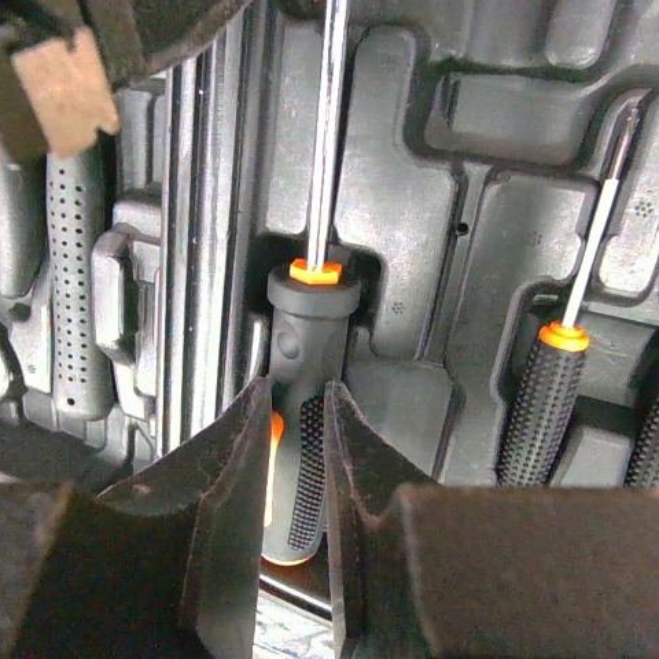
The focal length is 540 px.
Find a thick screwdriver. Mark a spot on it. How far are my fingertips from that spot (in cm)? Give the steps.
Where the fingertips would meet: at (298, 396), depth: about 14.9 cm
Thick screwdriver: at (312, 294), depth: about 13.4 cm
Ahead = object depth - fingertip depth = 13.4 - 14.9 = -1.5 cm
Right of the fingertips: about 0.4 cm
Down from the fingertips: about -2.7 cm
Distance = sqrt(ahead^2 + right^2 + down^2) = sqrt((-1.5)^2 + 0.4^2 + (-2.7)^2) = 3.1 cm
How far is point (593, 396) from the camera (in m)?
0.140
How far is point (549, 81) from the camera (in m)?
0.124
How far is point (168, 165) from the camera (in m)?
0.140
